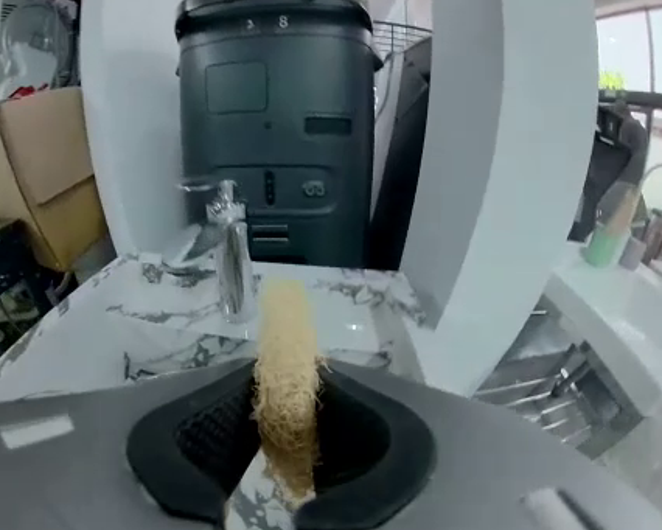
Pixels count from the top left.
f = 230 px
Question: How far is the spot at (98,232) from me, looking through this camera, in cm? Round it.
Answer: 50

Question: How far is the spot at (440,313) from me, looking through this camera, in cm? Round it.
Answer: 40

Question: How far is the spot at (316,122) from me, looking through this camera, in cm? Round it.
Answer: 50

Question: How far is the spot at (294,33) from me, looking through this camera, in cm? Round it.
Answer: 38

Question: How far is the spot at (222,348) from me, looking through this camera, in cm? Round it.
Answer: 27

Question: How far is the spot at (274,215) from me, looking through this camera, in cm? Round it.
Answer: 60

